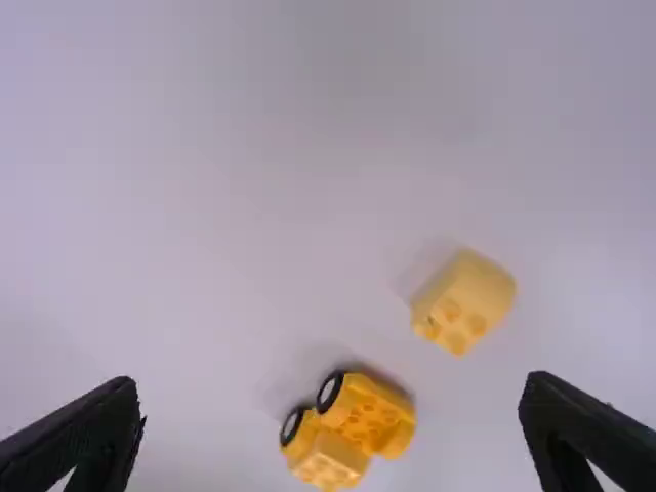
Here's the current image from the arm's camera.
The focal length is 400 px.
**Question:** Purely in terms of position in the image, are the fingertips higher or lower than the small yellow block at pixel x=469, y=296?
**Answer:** lower

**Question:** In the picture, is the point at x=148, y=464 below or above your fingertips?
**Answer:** below

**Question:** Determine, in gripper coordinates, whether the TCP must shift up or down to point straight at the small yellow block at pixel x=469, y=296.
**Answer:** down

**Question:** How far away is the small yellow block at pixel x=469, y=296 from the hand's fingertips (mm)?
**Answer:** 117 millimetres

